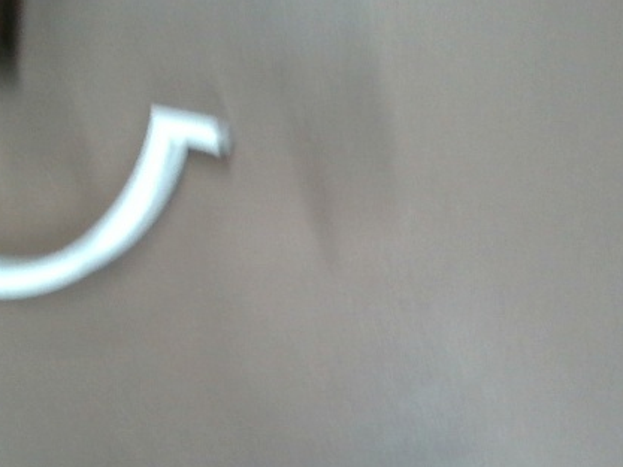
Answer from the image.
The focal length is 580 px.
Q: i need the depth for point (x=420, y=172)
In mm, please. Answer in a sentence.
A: Point (x=420, y=172) is at a depth of 244 mm.
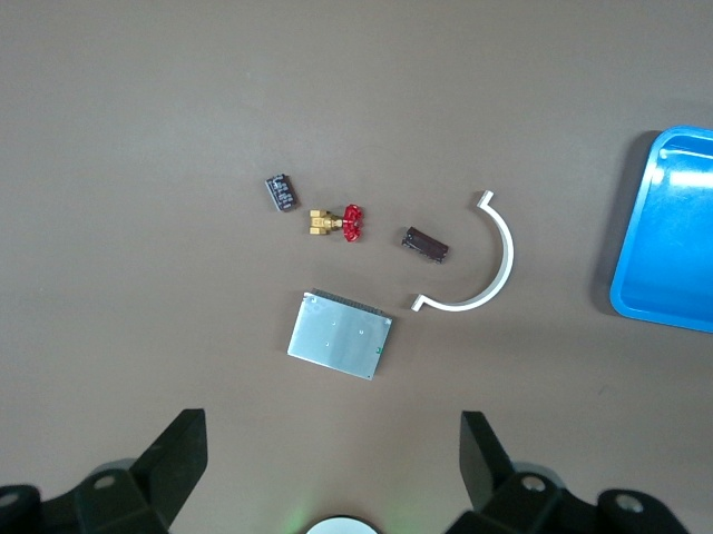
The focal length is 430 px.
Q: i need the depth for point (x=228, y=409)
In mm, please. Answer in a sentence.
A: Point (x=228, y=409) is at a depth of 690 mm.
